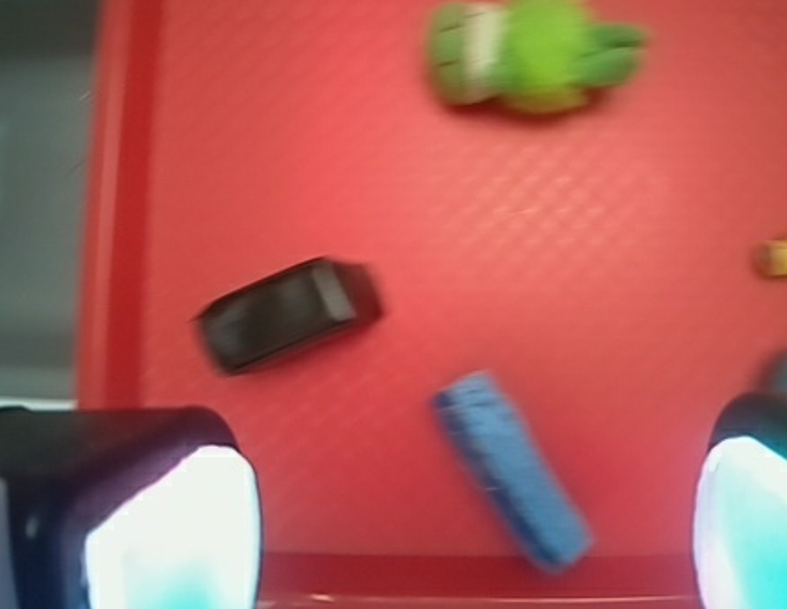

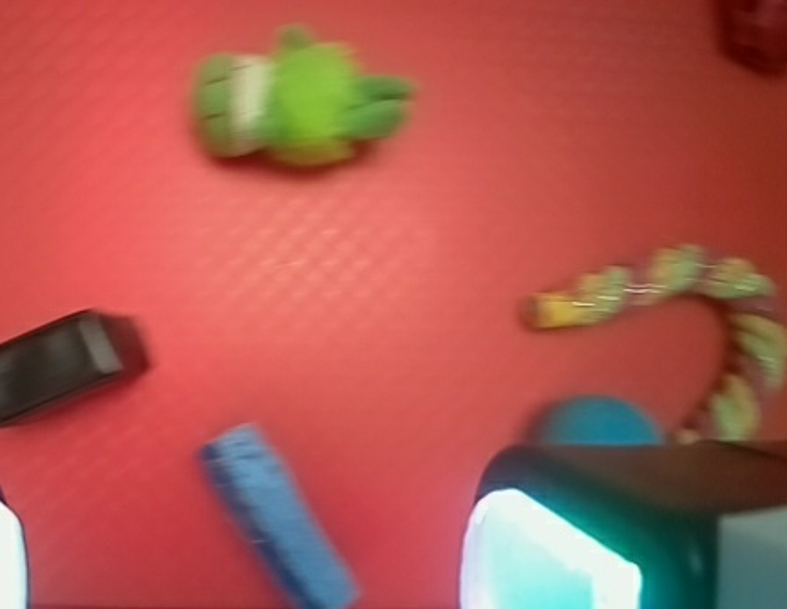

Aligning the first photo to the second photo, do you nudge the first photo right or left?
left
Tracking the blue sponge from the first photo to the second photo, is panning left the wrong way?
no
